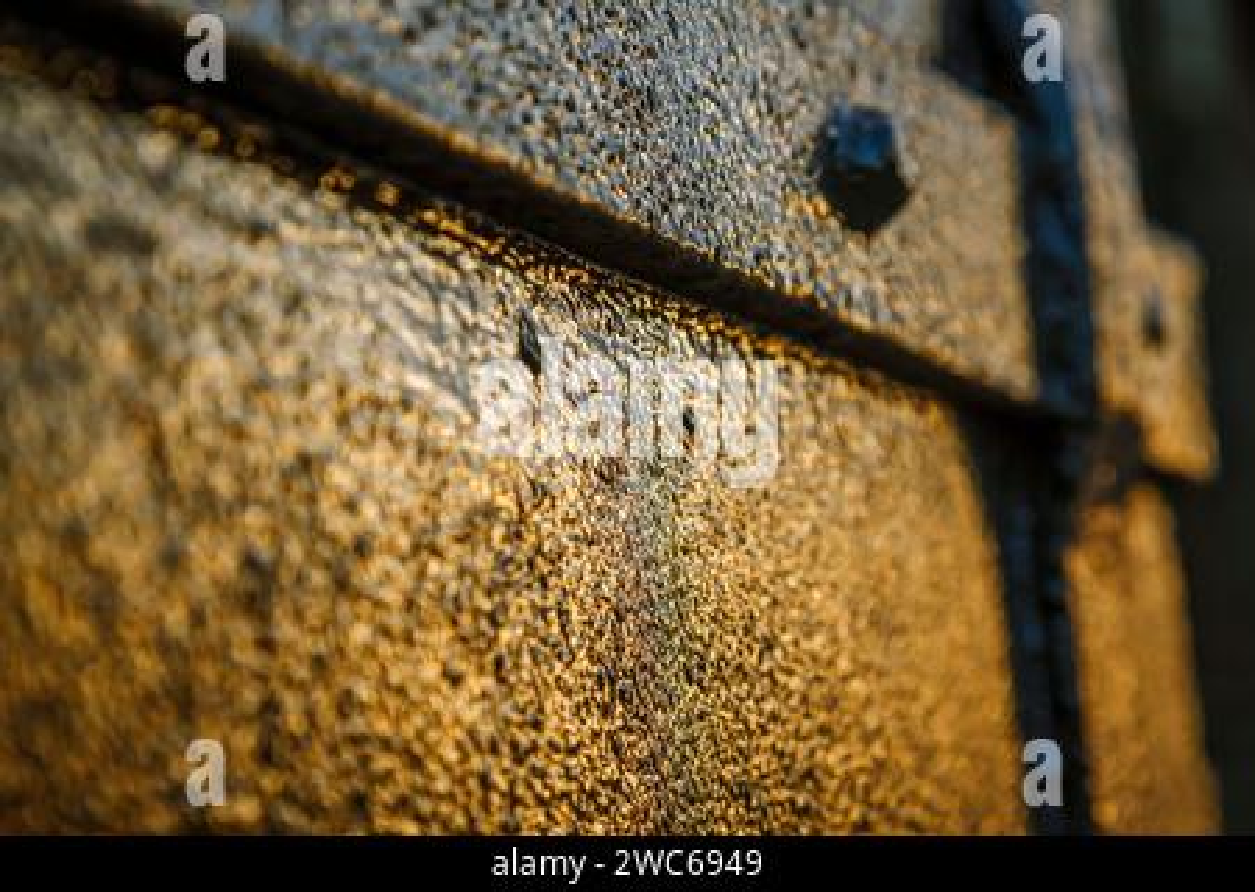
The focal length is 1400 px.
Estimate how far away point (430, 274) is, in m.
0.225
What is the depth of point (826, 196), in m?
0.290
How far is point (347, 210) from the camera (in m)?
0.215
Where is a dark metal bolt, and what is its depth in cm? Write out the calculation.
Location: (863, 168)
Edge pixels: (852, 107), (874, 229)
Apparent size = √((874 - 852)² + (229 - 107)²) = 124 px
True size ≈ 2.6 cm
Depth = focal length × true size / apparent size = 1400 × 2.6 / 124 = 29.4 cm
